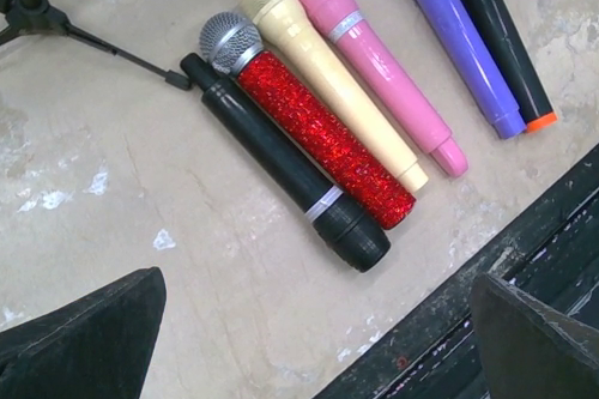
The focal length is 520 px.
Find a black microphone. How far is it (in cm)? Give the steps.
Location: (348, 228)
Edges: (180, 62), (379, 260)
Size in the image = √((379 − 180)² + (260 − 62)²) = 281 px
Actual size ≈ 23.4 cm
Distance from the camera = focal length × actual size / size in the image = 520 × 23.4 / 281 = 43.3 cm
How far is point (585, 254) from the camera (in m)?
0.513
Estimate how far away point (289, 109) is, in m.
0.431
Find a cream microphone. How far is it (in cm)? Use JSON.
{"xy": [270, 4], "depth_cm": 43.1}
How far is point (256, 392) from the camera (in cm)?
42.1
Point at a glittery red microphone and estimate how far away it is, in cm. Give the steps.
Location: (235, 52)
Edges: (207, 22), (408, 211)
Size in the image = √((408 − 207)² + (211 − 22)²) = 276 px
Actual size ≈ 22.7 cm
Distance from the camera = focal length × actual size / size in the image = 520 × 22.7 / 276 = 42.8 cm
